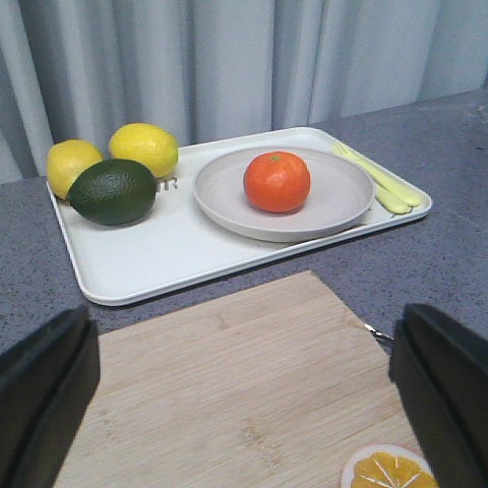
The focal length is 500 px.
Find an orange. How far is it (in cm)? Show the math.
Position in the image: (277, 177)
Endpoints: (243, 181), (310, 181)
Apparent size = 310 − 243 = 67 px
Real size ≈ 6.9 cm
Distance = focal length × real size / apparent size = 500 × 6.9 / 67 = 51.5 cm
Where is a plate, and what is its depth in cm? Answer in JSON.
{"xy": [342, 193], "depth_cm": 57.6}
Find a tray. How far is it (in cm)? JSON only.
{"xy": [125, 264], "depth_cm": 45.5}
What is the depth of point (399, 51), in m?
0.812
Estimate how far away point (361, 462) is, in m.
0.282
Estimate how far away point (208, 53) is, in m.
0.657
